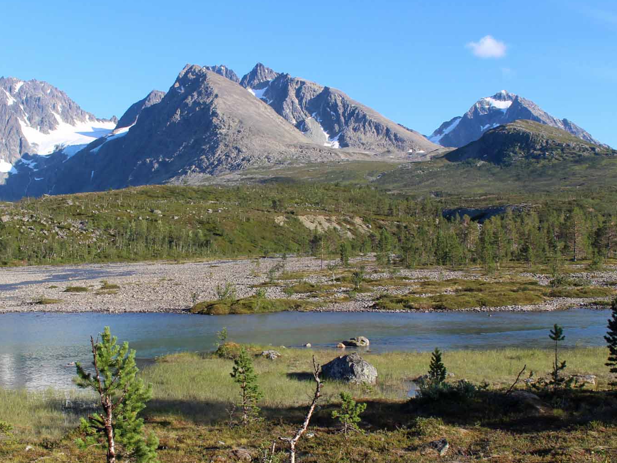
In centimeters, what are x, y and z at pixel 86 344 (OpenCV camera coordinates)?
(-1925, 989, 4799)

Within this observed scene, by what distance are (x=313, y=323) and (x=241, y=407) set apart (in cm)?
3412

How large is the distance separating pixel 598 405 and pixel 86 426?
22988 millimetres

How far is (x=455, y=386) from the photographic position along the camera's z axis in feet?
93.3

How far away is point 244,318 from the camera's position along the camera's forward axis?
67227 millimetres

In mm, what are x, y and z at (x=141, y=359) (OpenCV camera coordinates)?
(-13181, 10117, 43621)

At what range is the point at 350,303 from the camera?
7690 centimetres

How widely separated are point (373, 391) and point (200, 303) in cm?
4602

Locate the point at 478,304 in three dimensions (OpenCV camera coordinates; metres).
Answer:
(21.71, 9.53, 73.26)

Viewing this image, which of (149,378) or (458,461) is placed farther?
(149,378)

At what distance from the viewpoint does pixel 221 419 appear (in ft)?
87.9

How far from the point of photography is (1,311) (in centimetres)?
7172

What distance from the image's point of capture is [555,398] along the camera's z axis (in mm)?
26678

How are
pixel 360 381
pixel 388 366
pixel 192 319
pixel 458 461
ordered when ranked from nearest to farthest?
1. pixel 458 461
2. pixel 360 381
3. pixel 388 366
4. pixel 192 319

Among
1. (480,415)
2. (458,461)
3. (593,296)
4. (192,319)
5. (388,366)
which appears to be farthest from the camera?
(593,296)

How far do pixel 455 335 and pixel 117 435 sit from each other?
46.2m

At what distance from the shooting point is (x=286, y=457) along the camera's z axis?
19628mm

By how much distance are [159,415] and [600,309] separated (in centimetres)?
5953

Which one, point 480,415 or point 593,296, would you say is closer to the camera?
point 480,415

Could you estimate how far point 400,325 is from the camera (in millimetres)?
60733

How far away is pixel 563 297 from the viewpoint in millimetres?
79025

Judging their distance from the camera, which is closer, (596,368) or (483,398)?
(483,398)

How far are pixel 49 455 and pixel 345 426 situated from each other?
11807 mm
